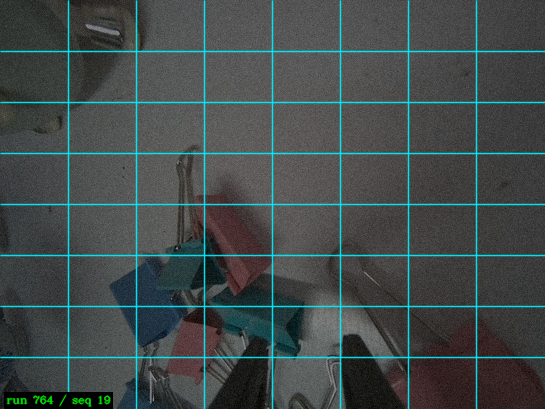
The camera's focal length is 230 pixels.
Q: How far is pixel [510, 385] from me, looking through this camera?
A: Approximately 7.1 cm.
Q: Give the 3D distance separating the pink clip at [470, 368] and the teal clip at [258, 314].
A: It comes to 8.7 cm.
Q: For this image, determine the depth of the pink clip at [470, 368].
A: 7.8 cm, roughly.
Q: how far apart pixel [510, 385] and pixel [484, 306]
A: About 2.4 cm apart.
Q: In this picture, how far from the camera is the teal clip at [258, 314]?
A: 11.1 cm, roughly.
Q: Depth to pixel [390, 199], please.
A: Somewhere near 9.2 cm.
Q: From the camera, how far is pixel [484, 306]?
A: Depth: 7.8 cm.
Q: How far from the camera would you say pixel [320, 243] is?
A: Maybe 10.9 cm.
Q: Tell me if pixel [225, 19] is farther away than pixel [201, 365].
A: No
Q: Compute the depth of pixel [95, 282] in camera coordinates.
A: 23.3 cm from the camera.
